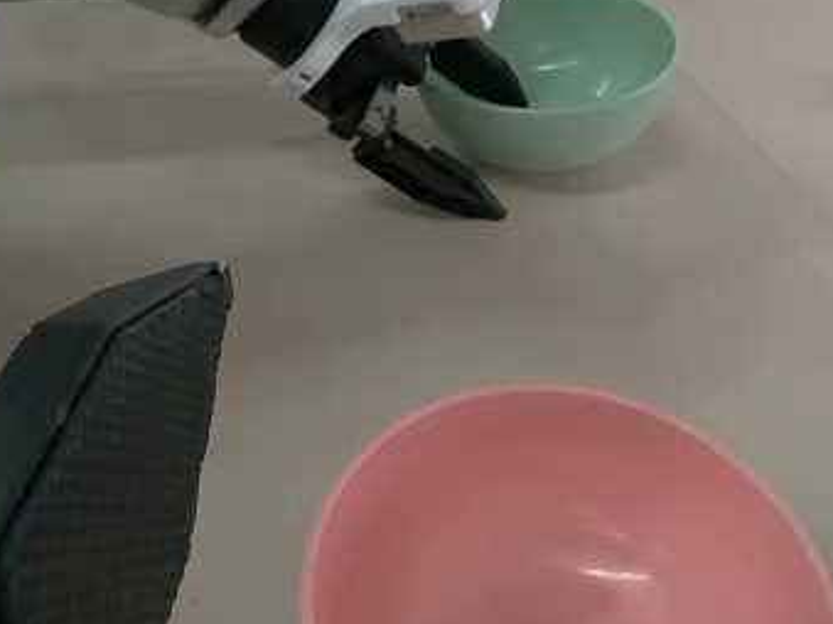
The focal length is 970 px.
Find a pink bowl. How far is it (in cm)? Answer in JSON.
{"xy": [554, 583], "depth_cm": 28.8}
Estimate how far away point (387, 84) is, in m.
0.408
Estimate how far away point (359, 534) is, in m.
0.267
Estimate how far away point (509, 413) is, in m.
0.295
